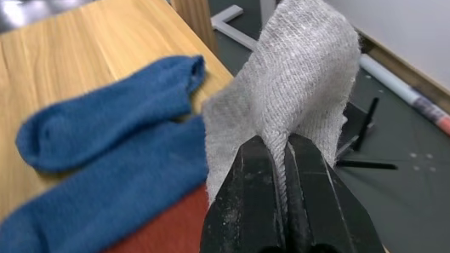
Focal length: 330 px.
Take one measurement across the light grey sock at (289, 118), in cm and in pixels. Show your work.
True span ≈ 4.1 cm
Opposite edges: (235, 77), (335, 152)
Span in pixels = sqrt((335 - 235)^2 + (152 - 77)^2) = 125 px
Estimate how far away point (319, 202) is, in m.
0.066
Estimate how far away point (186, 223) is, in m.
0.224
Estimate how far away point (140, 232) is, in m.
0.222
